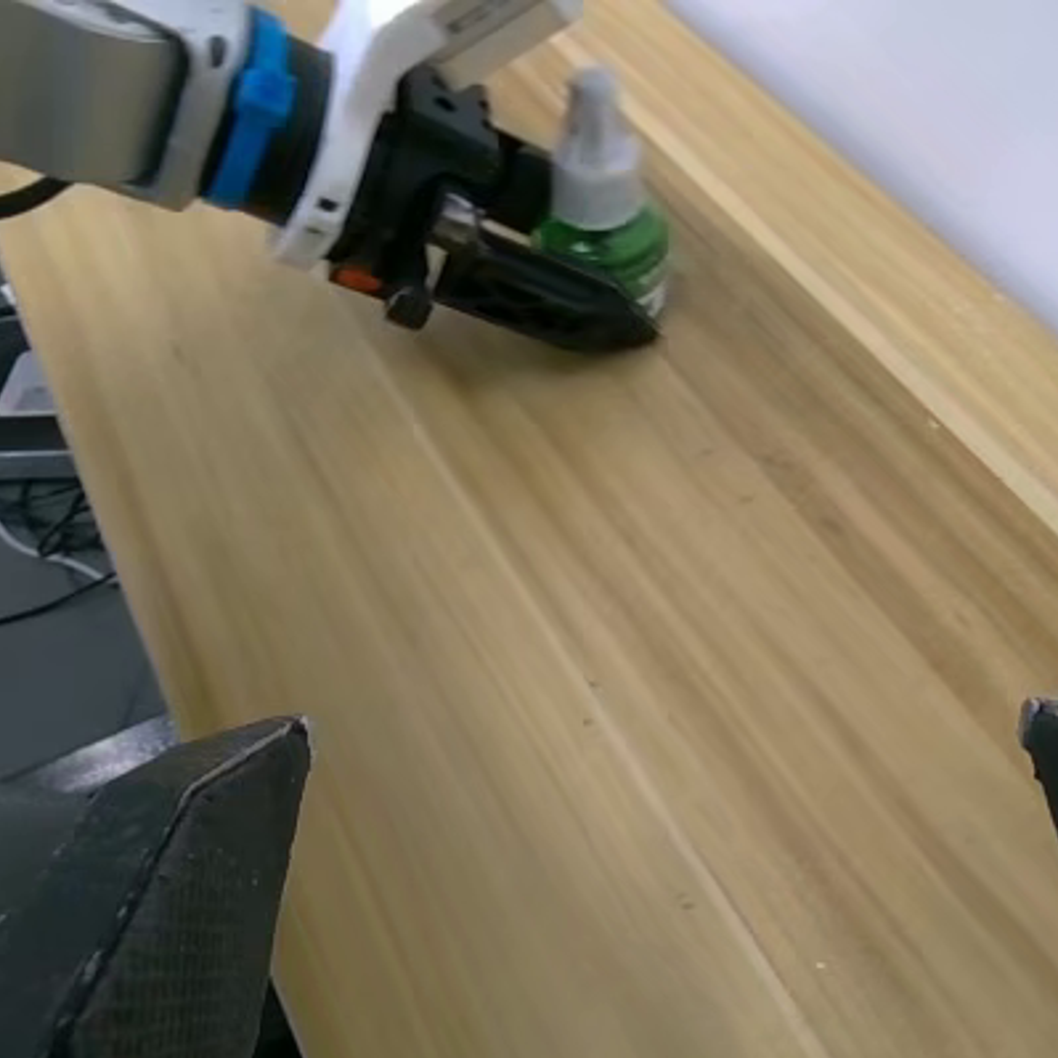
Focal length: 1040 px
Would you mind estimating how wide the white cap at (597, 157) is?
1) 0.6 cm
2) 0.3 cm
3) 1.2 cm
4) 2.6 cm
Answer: 4
